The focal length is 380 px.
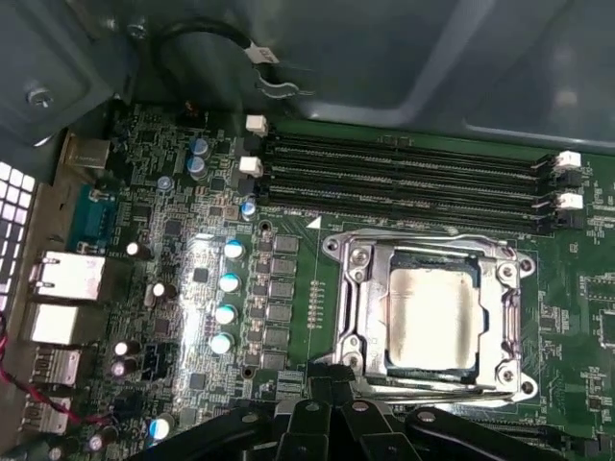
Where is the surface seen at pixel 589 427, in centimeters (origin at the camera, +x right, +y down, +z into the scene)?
(13.0, 8.8, 17.2)

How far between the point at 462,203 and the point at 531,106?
0.05 m

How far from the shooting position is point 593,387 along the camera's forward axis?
17.6cm

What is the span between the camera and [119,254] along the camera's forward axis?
0.18 meters

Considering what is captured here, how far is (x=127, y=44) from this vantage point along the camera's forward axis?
142 millimetres

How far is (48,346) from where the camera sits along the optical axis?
0.499 feet

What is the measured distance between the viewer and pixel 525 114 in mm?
174

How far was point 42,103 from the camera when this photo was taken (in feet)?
0.39

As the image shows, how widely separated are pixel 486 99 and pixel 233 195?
123 millimetres

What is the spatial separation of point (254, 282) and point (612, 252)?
179mm

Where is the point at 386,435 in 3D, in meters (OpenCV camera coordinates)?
(0.020, 0.050, 0.095)

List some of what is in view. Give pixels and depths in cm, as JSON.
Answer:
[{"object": "socket", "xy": [356, 317], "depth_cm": 17.1}, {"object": "cpu", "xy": [432, 311], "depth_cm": 17.0}]

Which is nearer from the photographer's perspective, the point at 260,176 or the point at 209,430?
the point at 209,430

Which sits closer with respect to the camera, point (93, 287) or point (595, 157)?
point (93, 287)

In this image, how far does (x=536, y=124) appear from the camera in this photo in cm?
18.0

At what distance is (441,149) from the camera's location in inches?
7.64

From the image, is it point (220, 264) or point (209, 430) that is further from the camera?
point (220, 264)

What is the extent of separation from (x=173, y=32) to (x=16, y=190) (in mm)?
80
